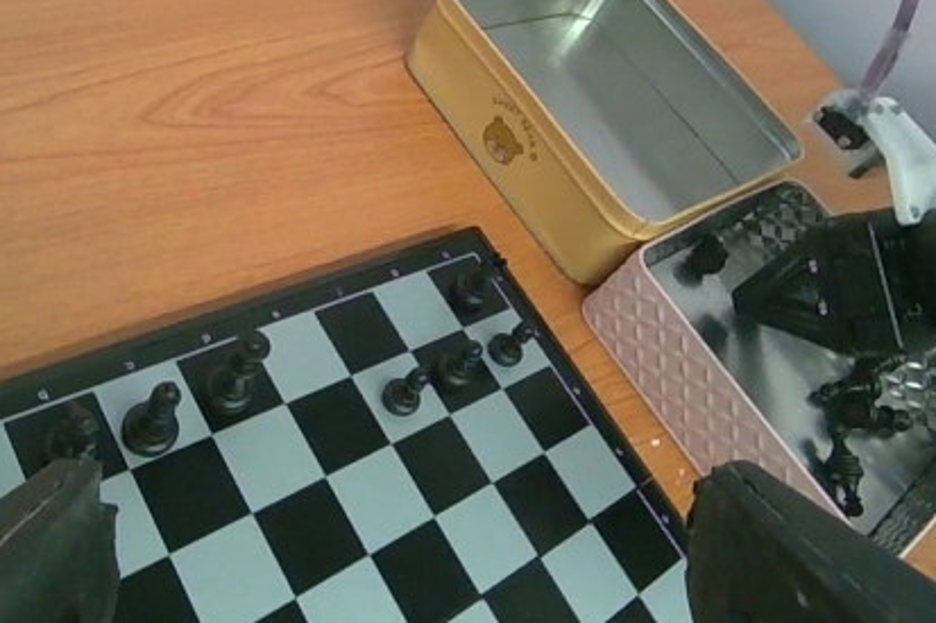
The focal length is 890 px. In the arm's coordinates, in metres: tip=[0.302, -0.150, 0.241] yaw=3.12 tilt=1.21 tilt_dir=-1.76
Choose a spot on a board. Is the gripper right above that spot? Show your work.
Board: at (341, 567)
Where the gripper would land: below the picture
Offset right in the picture ≈ 0.066 m
Offset up in the picture ≈ 0.074 m
Picture right, in the arm's axes = (cos(yaw), sin(yaw)) = (cos(3.12), sin(3.12)) = (-1.000, 0.022)
Picture up, in the arm's axes = (-sin(yaw), cos(yaw)) = (-0.022, -1.000)
Move = offset right * picture right + offset up * picture up = 0.066 * (-1.000, 0.022) + 0.074 * (-0.022, -1.000) = (-0.068, -0.073) m
Target = tip + move = (0.302, -0.150) + (-0.068, -0.073) = (0.234, -0.223) m
Distance to move = sqrt((-0.068)^2 + (-0.073)^2) = 0.100 m
Lined up (within 0.02 m)? 0.100 >= 0.02, so no
